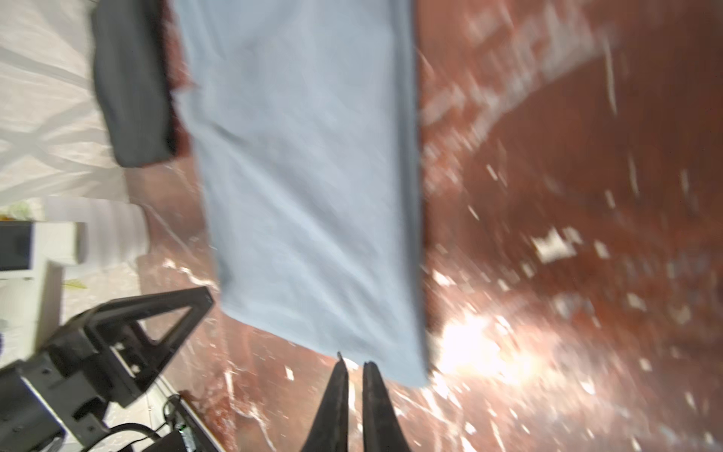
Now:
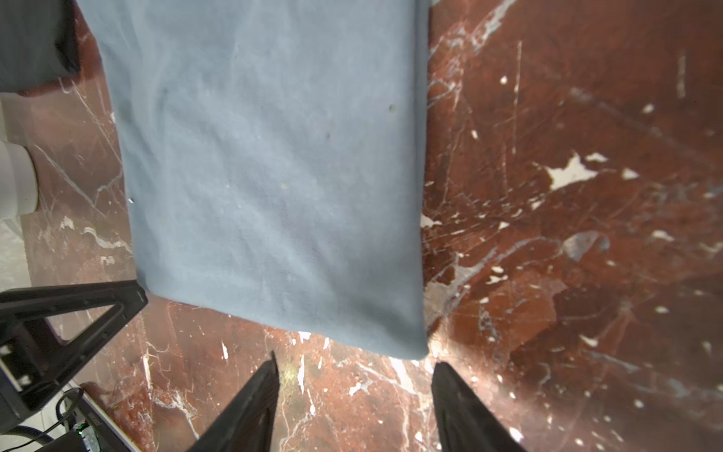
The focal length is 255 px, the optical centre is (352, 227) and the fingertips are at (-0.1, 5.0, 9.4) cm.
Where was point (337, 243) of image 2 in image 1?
[360, 293]
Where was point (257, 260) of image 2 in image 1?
[303, 299]
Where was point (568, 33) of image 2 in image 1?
[539, 141]
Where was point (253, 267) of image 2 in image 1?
[301, 305]
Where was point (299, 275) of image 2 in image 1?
[334, 314]
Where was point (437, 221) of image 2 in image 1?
[452, 282]
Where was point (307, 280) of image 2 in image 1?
[339, 318]
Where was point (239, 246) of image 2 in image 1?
[290, 287]
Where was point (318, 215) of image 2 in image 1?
[345, 271]
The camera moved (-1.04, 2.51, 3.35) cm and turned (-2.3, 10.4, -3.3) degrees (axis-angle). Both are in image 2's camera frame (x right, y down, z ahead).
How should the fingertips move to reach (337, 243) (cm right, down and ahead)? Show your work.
In image 1: (360, 293)
Lens distortion: small, but non-square pixels can throw off triangulation
Depth by eye ≈ 11.7 cm
Right of the camera = (x - centre x) × depth / focal length = (337 - 352) × 11.7 / 255 = -0.7 cm
Down from the camera = (y - centre y) × depth / focal length = (243 - 227) × 11.7 / 255 = 0.7 cm
Offset = (right, down, depth) - fingertips = (-0.7, 0.7, 11.7) - (-0.1, 5.0, 9.4) = (-0.6, -4.3, 2.3) cm
Between the fingers? no
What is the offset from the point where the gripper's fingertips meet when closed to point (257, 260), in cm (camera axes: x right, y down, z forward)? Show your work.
In image 1: (303, 299)
Lens distortion: small, but non-square pixels can throw off triangulation
Depth by eye ≈ 13.7 cm
Right of the camera ≈ -5.1 cm
Down from the camera ≈ 1.6 cm
Offset = (right, down, depth) - fingertips = (-5.1, 1.6, 13.7) - (-0.1, 5.0, 9.4) = (-5.0, -3.4, 4.3) cm
Between the fingers? no
